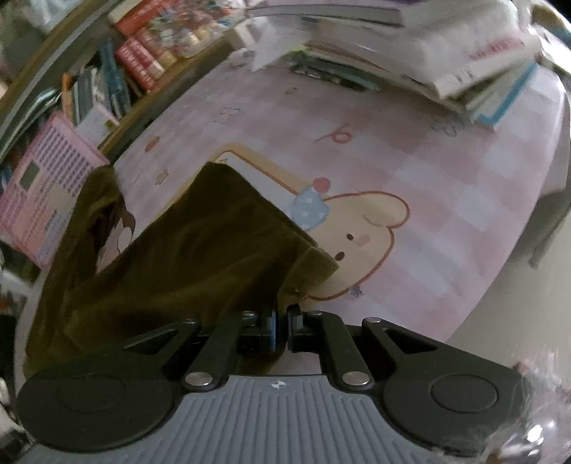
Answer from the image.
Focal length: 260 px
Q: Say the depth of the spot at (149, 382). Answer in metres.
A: 0.051 m
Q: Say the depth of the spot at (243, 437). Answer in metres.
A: 0.038 m
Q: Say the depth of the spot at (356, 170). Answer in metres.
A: 0.197 m
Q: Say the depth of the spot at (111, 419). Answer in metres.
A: 0.036 m
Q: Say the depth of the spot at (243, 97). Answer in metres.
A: 0.343 m
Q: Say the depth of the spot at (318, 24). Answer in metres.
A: 0.180 m
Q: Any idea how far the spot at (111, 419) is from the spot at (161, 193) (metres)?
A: 0.315 m
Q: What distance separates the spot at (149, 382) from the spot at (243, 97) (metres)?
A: 0.374 m
